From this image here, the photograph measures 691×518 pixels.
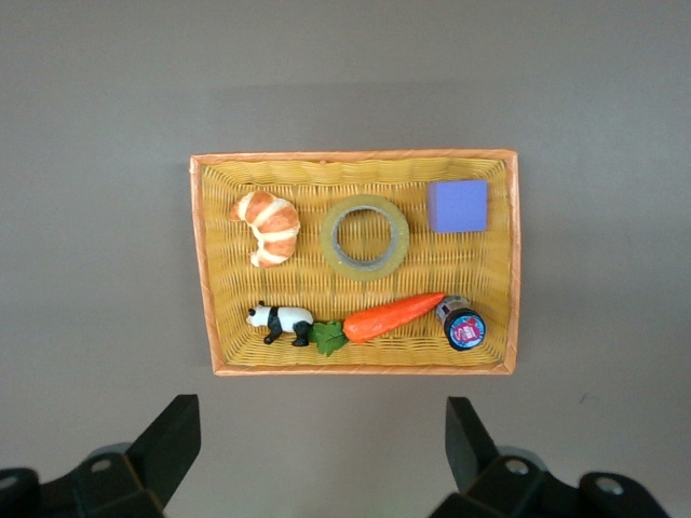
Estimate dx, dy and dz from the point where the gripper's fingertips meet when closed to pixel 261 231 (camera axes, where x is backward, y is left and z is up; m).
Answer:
(-0.366, 0.100, 0.103)

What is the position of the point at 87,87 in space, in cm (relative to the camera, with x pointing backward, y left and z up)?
(-55.3, 34.8, 23.5)

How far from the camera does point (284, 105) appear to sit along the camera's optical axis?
55.2 cm

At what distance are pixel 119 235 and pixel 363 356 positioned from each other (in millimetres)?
380

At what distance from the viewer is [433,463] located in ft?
2.074

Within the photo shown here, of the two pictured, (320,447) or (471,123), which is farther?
(320,447)

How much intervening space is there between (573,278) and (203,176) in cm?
51.5

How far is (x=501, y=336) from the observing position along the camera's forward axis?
54.1 cm

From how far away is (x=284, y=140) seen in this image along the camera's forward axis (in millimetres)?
560

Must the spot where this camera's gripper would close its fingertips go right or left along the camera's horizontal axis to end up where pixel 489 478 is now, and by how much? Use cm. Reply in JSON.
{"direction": "right", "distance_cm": 4.5}

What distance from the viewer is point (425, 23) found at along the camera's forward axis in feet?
1.742

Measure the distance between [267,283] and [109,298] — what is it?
0.233 m

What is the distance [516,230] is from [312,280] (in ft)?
0.898

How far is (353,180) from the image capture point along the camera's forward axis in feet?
1.818

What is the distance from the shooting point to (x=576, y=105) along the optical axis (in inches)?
21.38

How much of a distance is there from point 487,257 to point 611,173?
20.3 cm

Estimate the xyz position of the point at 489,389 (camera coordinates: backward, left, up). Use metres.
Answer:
(-0.611, -0.206, -0.184)

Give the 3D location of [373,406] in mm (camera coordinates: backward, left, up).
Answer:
(-619, -36, -211)

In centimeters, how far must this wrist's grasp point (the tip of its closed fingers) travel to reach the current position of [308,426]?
50.0

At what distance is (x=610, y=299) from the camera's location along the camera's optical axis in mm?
585

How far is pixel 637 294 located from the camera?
0.583m

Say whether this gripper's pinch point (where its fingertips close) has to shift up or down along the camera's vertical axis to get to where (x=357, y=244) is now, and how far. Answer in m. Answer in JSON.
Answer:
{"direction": "up", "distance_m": 0.089}

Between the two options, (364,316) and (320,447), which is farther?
(320,447)

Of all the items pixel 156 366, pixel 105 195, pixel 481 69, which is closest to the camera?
pixel 481 69

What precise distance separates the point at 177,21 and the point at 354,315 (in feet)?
1.473

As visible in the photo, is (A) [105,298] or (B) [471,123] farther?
(A) [105,298]

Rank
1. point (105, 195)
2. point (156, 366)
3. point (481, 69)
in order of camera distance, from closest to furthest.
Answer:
point (481, 69), point (105, 195), point (156, 366)
